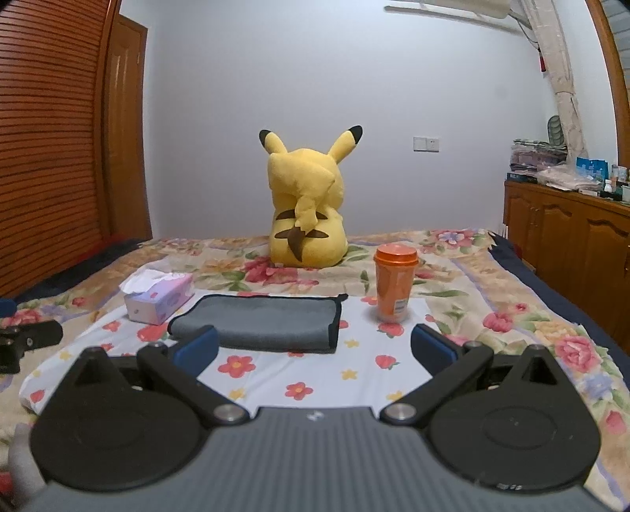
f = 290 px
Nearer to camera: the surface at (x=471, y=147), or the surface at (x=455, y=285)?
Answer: The surface at (x=455, y=285) is nearer the lens.
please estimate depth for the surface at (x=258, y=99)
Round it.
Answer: 5 feet.
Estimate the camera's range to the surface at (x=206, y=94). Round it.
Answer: 5 feet, roughly.
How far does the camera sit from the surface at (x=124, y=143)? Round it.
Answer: Roughly 5 feet from the viewpoint.
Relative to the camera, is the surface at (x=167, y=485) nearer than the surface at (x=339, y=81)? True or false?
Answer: true
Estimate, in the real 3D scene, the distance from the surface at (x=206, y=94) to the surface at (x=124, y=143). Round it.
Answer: The distance is about 2 feet.
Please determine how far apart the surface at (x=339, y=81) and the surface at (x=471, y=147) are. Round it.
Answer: 3 feet or so.
